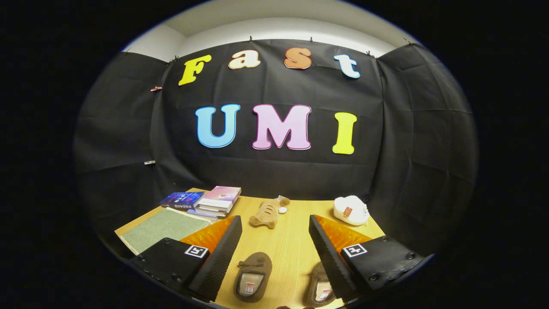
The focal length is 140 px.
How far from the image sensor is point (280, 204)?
2.226ft

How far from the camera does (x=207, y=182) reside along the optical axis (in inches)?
37.98

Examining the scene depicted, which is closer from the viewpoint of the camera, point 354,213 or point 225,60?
point 354,213

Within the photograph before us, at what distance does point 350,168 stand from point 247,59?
3.792 ft

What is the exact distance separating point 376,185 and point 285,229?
838mm

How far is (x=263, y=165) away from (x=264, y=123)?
0.300 meters

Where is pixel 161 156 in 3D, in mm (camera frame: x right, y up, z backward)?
(-990, 32, -880)

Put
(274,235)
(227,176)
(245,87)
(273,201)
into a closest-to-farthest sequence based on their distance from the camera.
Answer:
(274,235), (273,201), (245,87), (227,176)

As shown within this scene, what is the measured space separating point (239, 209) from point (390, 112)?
127.1 centimetres

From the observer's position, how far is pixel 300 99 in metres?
0.801

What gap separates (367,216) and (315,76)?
98.0 cm

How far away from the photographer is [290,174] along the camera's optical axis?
0.886 metres

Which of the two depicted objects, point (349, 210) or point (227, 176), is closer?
point (349, 210)

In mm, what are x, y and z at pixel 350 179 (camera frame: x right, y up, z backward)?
(508, -157, -892)

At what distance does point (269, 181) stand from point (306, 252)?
0.582 metres

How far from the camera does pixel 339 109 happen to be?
2.658 feet

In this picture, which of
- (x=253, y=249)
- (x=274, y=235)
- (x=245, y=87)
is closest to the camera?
(x=253, y=249)

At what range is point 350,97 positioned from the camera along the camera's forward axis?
792mm

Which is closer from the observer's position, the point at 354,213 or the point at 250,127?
the point at 354,213

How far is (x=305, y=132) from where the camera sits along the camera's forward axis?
83.7 centimetres

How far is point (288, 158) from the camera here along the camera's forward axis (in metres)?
0.869

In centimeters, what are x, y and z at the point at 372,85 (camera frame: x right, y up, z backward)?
(73.1, 67.1, -75.9)

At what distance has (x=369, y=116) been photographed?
2.668ft
